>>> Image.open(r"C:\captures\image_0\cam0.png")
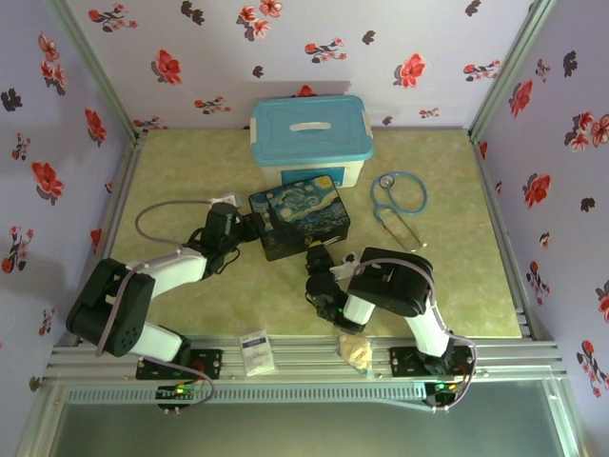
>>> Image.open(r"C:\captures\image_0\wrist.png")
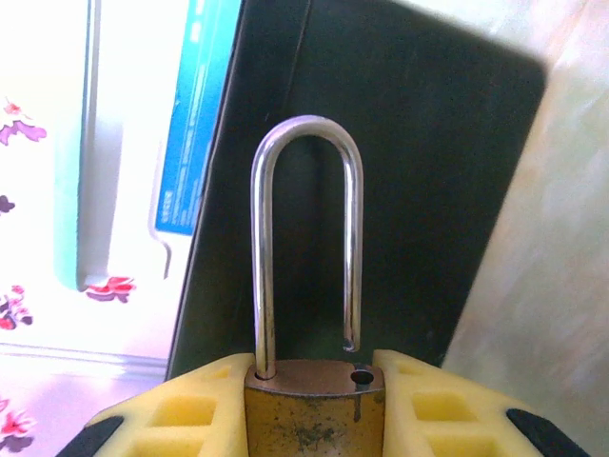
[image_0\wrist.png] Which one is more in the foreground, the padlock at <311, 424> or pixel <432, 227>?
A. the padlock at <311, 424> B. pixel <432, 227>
A.
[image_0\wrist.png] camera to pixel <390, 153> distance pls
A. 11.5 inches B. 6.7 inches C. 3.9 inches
C.
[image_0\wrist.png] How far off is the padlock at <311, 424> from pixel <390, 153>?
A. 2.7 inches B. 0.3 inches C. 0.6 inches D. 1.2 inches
A.
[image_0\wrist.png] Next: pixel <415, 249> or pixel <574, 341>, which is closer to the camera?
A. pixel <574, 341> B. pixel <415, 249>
A.
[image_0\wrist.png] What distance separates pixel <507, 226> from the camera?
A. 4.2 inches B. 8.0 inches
A.
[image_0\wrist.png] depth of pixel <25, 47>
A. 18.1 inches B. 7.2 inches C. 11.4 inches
A.
